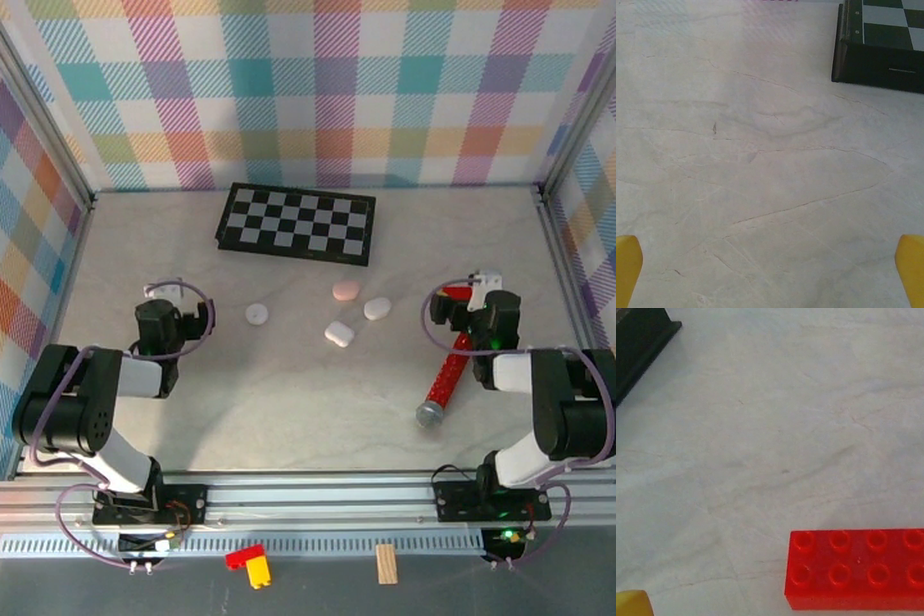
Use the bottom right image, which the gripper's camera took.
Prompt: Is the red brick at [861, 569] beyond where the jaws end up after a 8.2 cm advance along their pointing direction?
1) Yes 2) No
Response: 2

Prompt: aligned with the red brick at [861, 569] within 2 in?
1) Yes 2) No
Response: 1

